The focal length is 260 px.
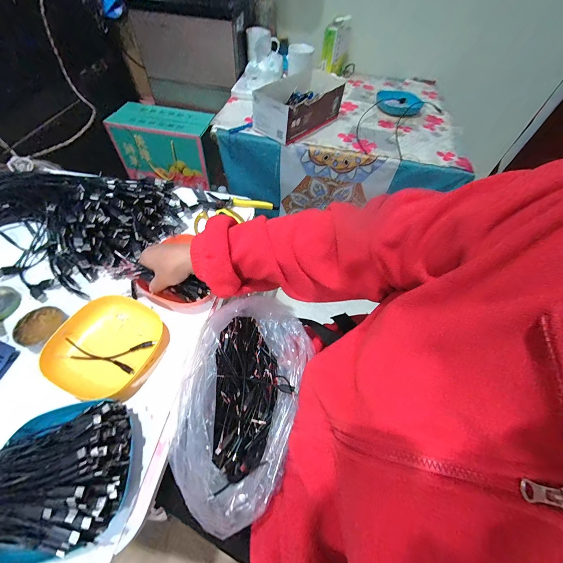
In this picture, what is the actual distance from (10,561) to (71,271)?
0.367 metres

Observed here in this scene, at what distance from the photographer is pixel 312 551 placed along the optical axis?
0.949 ft

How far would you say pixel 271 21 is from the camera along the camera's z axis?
0.881 m

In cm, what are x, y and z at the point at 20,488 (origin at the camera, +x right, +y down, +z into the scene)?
(-24.2, 19.2, 24.3)

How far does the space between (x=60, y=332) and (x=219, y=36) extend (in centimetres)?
89.1

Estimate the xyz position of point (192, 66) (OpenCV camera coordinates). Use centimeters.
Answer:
(-29.2, -70.6, 85.8)

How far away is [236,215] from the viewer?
554 millimetres

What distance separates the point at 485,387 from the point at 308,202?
2.458 ft

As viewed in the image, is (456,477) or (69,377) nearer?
(456,477)

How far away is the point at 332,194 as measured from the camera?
0.809 meters

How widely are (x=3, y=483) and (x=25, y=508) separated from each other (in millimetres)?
35

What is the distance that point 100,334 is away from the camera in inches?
15.63

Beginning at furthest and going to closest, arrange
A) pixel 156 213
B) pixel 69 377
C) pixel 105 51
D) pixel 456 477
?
pixel 105 51 → pixel 156 213 → pixel 69 377 → pixel 456 477

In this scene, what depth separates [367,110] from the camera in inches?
32.64

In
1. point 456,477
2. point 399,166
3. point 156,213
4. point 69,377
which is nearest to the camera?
point 456,477

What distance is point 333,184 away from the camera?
0.776 metres

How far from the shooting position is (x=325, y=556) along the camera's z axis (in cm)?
28.0

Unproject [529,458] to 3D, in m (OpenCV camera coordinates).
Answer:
(0.151, 0.108, 0.160)

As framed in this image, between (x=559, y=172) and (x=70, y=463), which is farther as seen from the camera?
(x=70, y=463)

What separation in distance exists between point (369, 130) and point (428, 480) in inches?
32.76

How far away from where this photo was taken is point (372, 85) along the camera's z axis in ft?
3.107

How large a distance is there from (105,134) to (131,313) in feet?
2.554

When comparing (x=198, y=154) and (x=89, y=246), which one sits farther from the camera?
(x=198, y=154)
